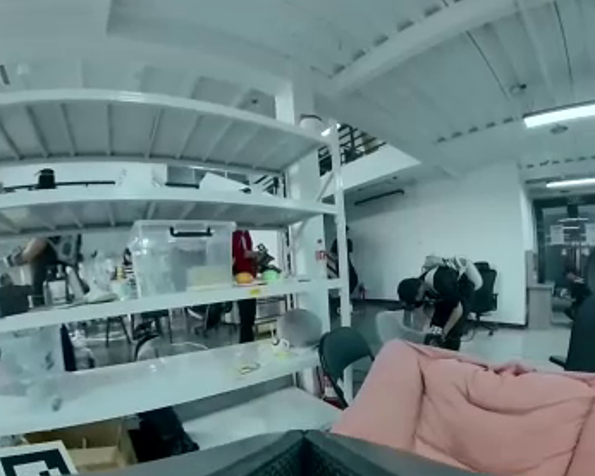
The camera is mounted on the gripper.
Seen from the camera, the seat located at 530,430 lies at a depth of 29.0cm.
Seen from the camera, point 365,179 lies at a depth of 456.4cm.
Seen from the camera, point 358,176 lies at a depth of 466.2cm.
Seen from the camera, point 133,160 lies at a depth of 147.7cm.
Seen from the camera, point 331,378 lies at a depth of 94.3cm.
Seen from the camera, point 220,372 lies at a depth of 111.2cm.
